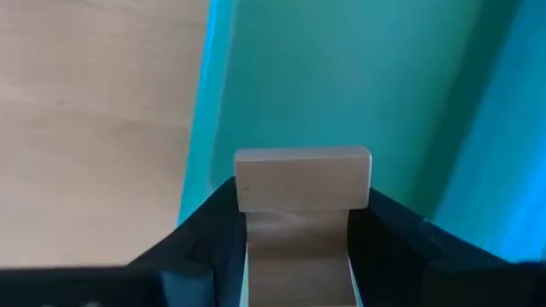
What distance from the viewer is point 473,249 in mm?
65

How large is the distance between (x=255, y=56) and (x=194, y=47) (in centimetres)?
2.7

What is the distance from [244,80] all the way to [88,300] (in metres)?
0.13

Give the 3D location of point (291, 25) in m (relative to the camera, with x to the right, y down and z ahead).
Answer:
(0.008, -0.057, 0.151)

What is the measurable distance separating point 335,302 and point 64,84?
0.465 feet

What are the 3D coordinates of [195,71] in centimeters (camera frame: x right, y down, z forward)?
(-3.5, -3.7, 15.3)

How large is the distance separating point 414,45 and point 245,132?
90 mm

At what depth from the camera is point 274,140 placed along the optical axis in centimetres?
16.8

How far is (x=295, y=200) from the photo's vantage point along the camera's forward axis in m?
0.09

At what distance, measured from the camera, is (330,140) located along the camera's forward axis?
173 millimetres

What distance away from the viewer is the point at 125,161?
16.4 cm

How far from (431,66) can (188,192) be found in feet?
0.44

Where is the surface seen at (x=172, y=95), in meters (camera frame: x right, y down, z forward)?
(-0.047, -0.027, 0.155)

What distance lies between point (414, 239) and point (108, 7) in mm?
143

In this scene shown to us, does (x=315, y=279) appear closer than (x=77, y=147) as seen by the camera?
Yes

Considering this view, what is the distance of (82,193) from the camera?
0.17 metres

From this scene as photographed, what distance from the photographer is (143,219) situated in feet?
0.58

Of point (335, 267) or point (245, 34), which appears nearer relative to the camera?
point (335, 267)

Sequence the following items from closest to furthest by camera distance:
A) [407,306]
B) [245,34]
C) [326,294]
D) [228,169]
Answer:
[407,306]
[326,294]
[245,34]
[228,169]

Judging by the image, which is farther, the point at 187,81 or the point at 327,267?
the point at 187,81

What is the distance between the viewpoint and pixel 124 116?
0.511ft

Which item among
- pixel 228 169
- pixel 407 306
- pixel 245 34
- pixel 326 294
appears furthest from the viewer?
pixel 228 169

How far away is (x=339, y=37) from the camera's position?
0.512 feet
